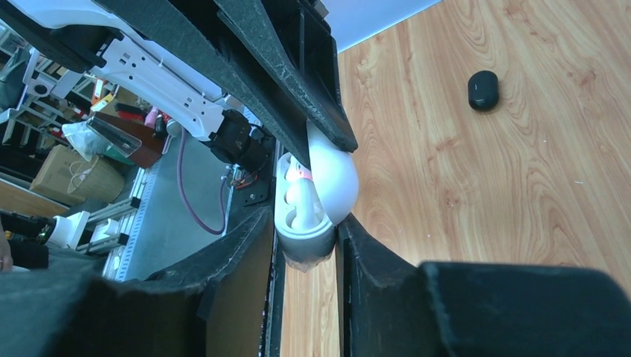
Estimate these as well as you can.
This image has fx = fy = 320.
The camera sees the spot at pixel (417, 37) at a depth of 60.1 centimeters.
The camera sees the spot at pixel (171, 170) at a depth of 90.7 centimeters.
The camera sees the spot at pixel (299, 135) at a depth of 13.1 centimeters.
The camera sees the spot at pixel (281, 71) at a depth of 12.4 centimeters.
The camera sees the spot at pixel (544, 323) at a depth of 3.0 centimeters.
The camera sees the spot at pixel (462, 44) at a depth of 53.5 centimeters.
